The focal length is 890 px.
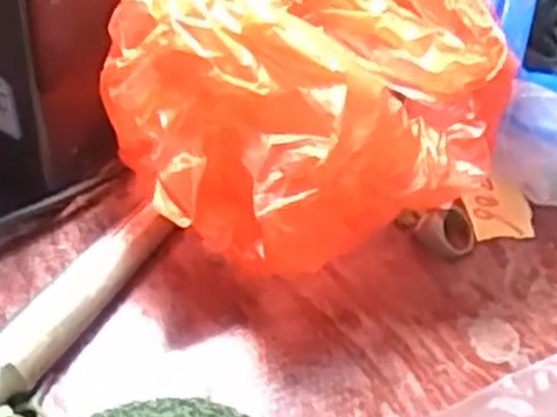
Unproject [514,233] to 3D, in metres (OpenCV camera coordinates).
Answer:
(0.103, 0.011, 0.403)

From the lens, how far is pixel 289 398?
0.341 m

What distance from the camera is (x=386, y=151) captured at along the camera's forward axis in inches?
12.82

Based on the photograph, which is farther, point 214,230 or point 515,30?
point 515,30

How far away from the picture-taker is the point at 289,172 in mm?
304

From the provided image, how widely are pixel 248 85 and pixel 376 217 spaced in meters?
0.077

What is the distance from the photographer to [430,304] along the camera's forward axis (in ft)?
1.235

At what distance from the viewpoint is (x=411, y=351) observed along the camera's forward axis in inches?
14.23

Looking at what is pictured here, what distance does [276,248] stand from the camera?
12.34 inches

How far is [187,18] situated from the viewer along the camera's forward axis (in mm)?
298

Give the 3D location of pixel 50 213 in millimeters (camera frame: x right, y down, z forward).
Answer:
(-97, 2, 371)

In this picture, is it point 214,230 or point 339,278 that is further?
point 339,278

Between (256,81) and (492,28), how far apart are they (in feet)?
0.282

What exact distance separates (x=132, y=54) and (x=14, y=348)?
4.51 inches

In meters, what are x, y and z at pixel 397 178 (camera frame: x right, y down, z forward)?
(0.043, -0.011, 0.334)

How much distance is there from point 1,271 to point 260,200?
0.398 ft

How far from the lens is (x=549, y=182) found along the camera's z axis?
386 mm

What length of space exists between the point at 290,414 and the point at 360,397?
28mm

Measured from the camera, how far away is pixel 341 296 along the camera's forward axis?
373 mm

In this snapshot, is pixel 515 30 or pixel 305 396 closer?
pixel 305 396

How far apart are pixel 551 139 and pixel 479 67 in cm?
9.1
